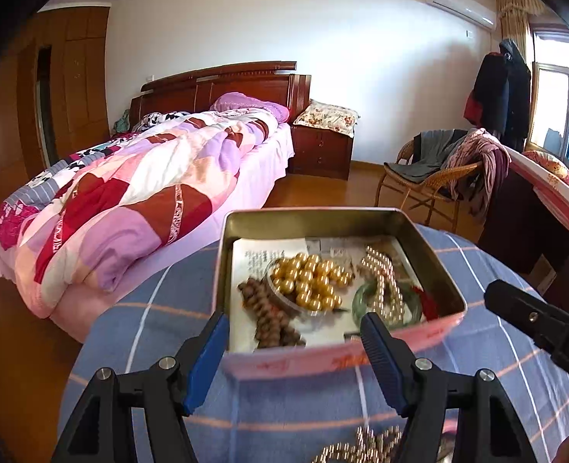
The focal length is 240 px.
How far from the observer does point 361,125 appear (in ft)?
6.896

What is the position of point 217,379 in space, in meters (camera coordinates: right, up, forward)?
(-0.051, -0.108, 0.145)

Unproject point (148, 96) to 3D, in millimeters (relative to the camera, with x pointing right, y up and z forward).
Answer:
(-1556, 1584, 2057)

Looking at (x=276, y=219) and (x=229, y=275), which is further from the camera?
(x=276, y=219)

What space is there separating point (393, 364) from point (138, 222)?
19.44 inches

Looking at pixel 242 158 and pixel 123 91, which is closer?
pixel 242 158

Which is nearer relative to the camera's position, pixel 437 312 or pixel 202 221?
pixel 437 312

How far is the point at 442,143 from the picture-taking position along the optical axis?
3.612 feet

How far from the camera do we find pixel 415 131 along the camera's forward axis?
2002mm

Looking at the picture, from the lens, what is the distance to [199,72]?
1931 millimetres

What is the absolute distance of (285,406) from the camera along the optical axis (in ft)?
0.430

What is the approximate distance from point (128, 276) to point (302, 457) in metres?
0.457

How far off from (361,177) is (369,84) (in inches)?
37.67

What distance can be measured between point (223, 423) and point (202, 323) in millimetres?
86

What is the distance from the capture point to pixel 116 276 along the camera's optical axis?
38.1cm

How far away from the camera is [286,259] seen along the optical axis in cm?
21.3

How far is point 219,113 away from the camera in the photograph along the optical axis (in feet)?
5.349
